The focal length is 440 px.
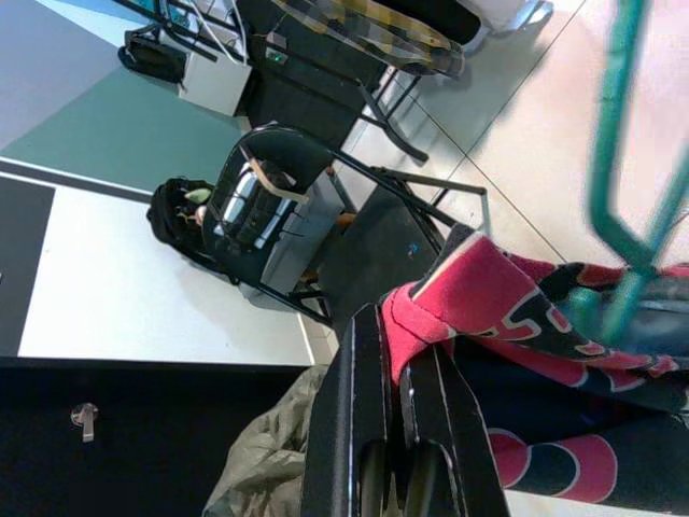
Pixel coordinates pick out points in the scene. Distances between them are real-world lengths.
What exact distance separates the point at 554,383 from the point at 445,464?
5.3 centimetres

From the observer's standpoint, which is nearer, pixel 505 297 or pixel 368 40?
pixel 505 297

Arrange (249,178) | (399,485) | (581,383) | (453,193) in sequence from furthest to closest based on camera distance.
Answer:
(453,193) → (249,178) → (581,383) → (399,485)

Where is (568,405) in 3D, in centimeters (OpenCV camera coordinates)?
(5.4, 3.8, 10.6)

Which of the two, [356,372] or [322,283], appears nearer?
[356,372]

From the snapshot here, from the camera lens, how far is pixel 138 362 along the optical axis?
1.190 meters

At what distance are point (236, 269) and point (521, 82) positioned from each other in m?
0.833

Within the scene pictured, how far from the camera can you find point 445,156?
1.244 m

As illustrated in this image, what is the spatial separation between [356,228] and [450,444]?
0.939 meters

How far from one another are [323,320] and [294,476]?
0.345 meters

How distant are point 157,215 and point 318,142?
2.585ft

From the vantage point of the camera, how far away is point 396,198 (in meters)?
0.905

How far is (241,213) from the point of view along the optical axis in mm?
894

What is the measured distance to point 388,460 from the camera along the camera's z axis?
2.64 inches

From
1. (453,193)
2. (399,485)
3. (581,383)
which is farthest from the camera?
(453,193)

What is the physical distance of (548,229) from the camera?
0.978 m

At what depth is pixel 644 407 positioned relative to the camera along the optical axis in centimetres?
11.2

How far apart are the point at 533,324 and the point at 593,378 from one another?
3.8 centimetres

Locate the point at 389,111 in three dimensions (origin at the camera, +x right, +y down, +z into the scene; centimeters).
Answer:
(14.0, -48.1, 147.3)

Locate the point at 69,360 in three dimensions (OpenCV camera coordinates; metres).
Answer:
(-0.717, 0.277, 1.110)

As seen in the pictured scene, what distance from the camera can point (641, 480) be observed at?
109mm

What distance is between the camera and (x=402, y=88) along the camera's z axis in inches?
56.76
